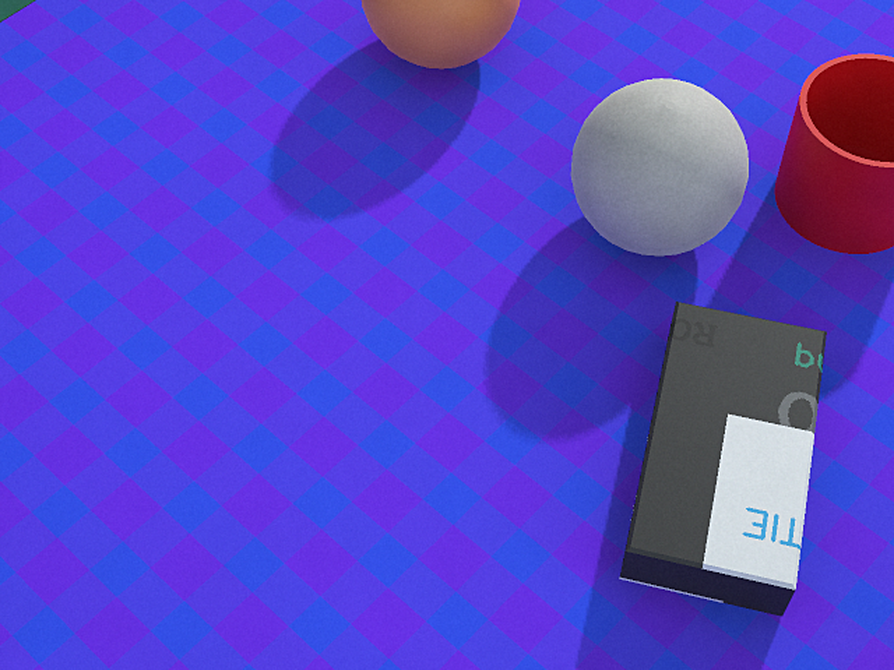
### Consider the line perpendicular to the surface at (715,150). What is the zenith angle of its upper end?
Approx. 39 degrees.

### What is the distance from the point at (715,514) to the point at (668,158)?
Approx. 0.08 m.

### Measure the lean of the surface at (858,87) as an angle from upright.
Approx. 0 degrees.

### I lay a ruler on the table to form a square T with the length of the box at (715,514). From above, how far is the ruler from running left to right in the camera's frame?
Approx. 15 degrees.

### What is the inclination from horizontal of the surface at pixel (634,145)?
Approx. 36 degrees.

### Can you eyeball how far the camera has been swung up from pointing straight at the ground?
Approx. 35 degrees.

